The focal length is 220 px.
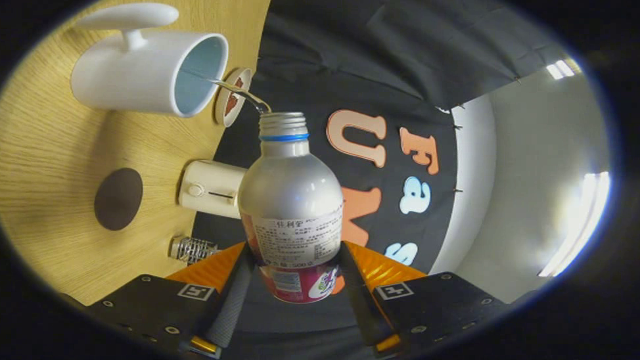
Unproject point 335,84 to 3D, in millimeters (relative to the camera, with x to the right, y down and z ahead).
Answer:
(83, -496, 893)

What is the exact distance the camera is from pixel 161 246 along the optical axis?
40.0cm

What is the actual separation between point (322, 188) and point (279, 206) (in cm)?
2.5

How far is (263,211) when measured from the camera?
0.104m

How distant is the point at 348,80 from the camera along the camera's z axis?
893 mm

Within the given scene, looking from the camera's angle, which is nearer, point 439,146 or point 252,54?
point 252,54

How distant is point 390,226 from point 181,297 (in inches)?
40.42

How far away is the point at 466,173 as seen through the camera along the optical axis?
1.244 m

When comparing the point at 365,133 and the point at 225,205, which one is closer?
the point at 225,205

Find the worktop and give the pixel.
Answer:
(41, 140)

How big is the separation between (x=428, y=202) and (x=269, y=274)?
109.6 cm

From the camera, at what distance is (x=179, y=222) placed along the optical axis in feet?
1.643

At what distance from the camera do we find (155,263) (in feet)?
1.209

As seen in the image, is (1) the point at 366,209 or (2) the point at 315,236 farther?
(1) the point at 366,209

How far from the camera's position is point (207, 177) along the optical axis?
43.7 cm

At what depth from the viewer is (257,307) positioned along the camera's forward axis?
0.793 m

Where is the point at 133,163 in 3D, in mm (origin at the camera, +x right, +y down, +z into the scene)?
(-254, -23, 213)

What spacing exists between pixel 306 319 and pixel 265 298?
0.259 m
